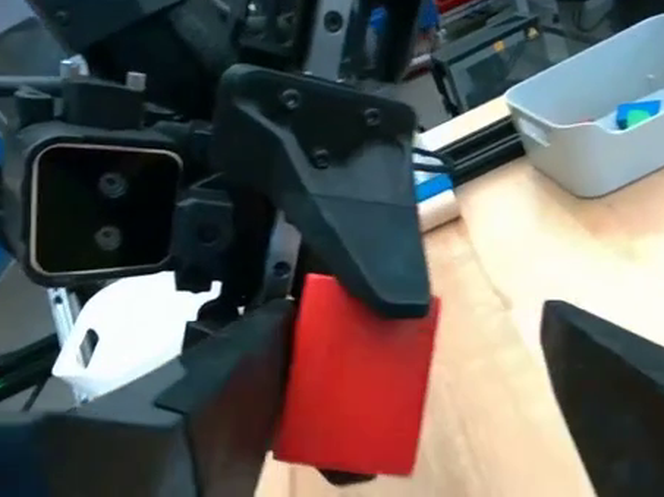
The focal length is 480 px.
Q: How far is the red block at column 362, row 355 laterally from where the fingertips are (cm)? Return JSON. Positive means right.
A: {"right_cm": -1.3}
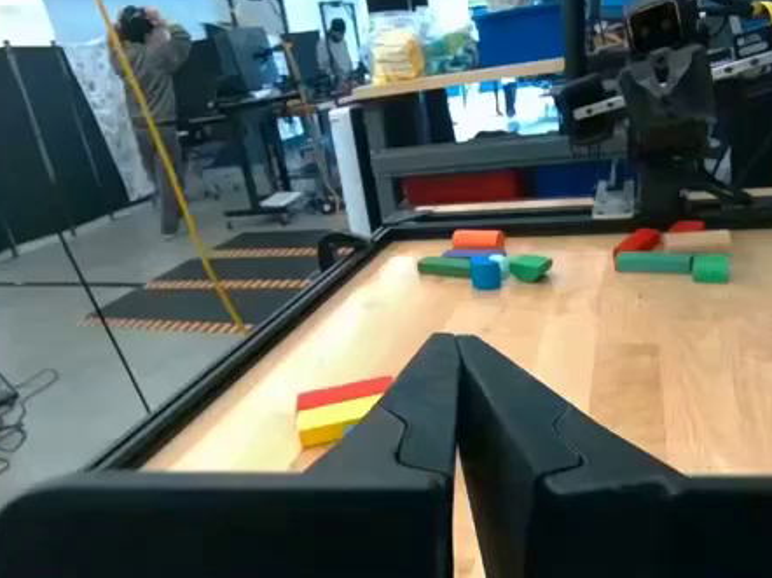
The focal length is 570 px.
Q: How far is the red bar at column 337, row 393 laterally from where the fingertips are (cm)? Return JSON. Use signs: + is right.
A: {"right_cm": -6.1}
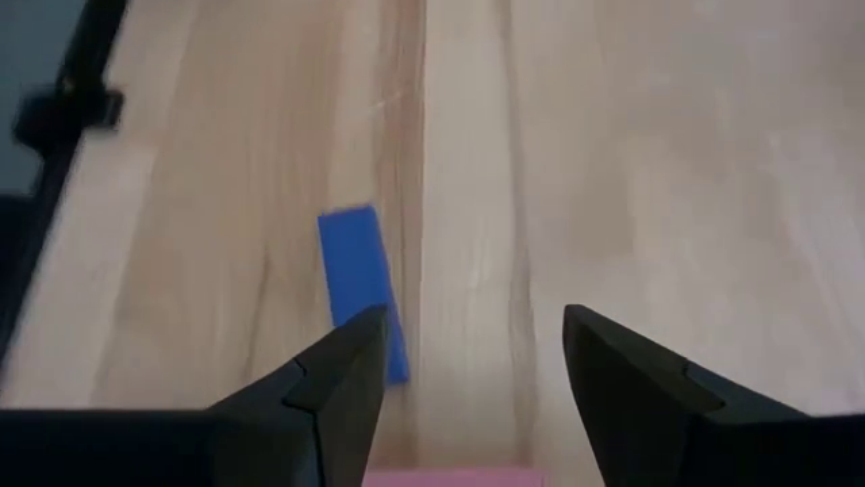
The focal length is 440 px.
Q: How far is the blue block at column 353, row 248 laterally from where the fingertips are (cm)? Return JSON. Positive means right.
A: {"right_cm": -4.6}
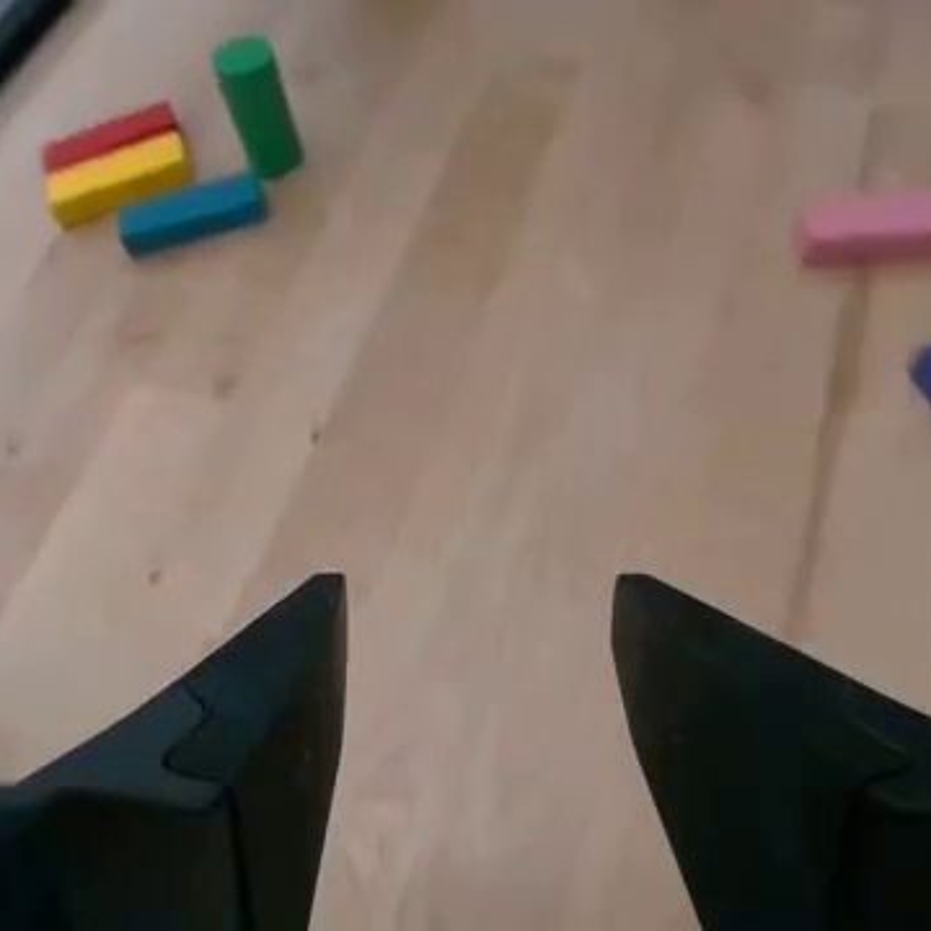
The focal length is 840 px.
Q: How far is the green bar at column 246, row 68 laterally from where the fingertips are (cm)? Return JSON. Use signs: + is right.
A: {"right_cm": -7.9}
